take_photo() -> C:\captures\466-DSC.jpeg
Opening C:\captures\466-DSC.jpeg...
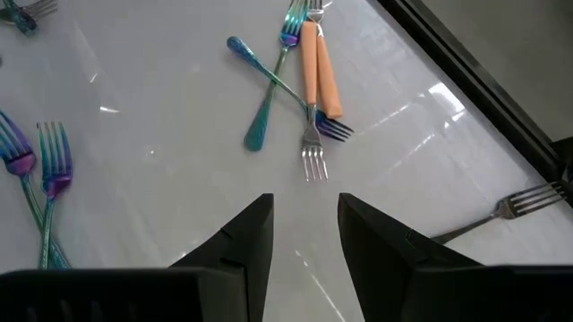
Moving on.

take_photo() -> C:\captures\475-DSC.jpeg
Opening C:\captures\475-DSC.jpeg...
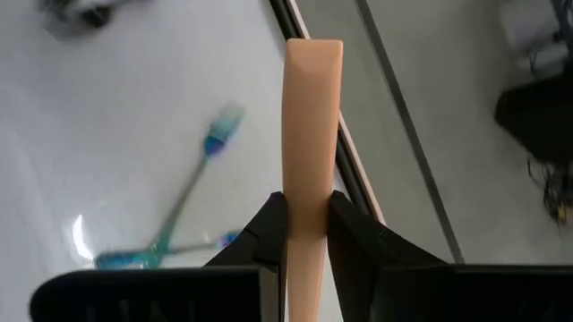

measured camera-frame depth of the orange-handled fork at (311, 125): 9.5 centimeters.
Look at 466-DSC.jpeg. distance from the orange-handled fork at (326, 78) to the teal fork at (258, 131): 10.0 centimeters.
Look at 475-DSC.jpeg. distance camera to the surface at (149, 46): 33.5 centimeters.
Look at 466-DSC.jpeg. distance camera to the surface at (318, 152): 31.7 centimeters.
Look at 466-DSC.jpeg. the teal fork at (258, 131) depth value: 31.3 centimeters.
